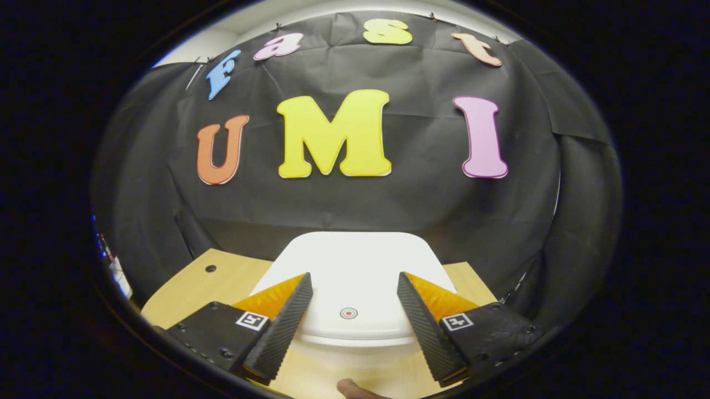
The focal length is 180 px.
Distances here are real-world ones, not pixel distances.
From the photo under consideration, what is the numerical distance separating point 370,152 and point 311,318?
0.464 meters

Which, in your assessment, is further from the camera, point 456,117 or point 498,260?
point 498,260

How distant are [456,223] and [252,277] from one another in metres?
0.729

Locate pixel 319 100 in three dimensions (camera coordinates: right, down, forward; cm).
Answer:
(-11.6, -36.8, 44.3)

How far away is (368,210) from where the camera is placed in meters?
0.532

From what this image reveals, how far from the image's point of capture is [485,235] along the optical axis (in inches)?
19.86

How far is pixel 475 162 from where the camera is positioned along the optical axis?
16.43 inches

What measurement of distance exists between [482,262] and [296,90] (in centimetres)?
98.7

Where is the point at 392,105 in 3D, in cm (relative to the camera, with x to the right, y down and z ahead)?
(10.5, -33.3, 43.0)

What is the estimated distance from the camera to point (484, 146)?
0.392 m

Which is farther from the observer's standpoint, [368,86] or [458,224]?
[458,224]

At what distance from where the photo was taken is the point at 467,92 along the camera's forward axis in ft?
1.199

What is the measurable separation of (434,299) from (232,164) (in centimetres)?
70.5

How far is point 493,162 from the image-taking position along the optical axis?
39.6 centimetres

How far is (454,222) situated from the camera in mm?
502

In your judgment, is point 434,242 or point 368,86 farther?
point 434,242

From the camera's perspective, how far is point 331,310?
133 mm
